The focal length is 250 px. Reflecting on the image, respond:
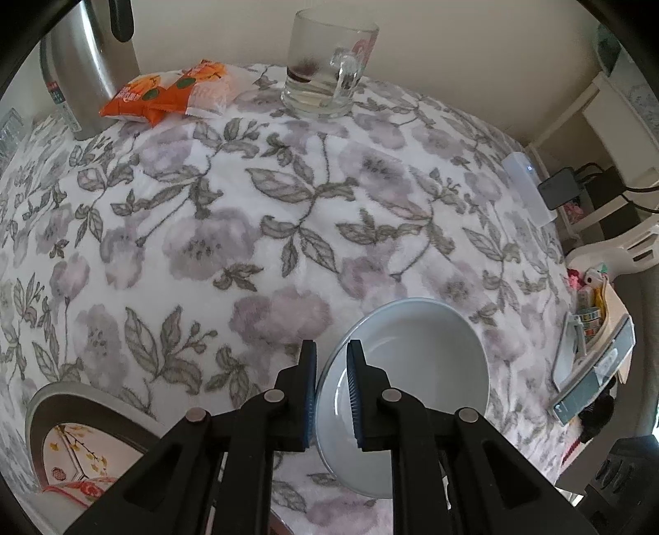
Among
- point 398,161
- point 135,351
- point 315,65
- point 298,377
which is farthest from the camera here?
point 398,161

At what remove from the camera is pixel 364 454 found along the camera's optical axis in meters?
0.121

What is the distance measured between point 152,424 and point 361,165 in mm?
283

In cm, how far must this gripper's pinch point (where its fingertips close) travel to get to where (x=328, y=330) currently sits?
4.8

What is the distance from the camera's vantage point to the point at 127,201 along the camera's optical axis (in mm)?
169

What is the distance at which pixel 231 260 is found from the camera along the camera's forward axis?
17.7 centimetres

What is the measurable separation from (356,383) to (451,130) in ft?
1.153

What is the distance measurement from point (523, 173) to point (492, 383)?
0.290m

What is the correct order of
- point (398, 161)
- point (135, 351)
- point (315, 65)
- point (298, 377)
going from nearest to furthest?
point (298, 377) < point (135, 351) < point (315, 65) < point (398, 161)

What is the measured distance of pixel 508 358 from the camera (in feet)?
0.664

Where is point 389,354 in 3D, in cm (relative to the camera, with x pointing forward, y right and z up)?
(15.0, 3.8, -4.4)

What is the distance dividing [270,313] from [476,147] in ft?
1.151

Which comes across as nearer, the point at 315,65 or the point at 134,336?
the point at 134,336

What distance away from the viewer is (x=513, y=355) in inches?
8.05

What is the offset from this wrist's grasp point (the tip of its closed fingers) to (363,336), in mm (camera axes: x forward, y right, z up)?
(0, 19, 7)

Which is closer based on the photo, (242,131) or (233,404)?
(233,404)

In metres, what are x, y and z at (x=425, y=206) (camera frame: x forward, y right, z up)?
(0.223, 0.093, 0.074)

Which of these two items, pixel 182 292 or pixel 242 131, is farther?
pixel 242 131

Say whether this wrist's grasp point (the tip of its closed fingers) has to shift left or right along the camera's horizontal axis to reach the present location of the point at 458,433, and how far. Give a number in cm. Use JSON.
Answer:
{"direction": "right", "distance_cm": 4.2}

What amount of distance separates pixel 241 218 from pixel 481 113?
0.459 meters

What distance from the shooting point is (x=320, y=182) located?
207mm

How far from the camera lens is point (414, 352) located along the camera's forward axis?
151mm

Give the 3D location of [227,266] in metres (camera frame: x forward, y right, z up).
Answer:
(0.175, -0.074, 0.012)

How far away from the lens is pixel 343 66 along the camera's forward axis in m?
0.164

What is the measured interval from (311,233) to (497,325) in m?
0.198

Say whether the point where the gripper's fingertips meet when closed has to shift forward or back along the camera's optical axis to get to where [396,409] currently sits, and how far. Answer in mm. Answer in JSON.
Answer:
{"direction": "back", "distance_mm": 59}

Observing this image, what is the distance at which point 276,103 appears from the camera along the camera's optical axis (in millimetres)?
226
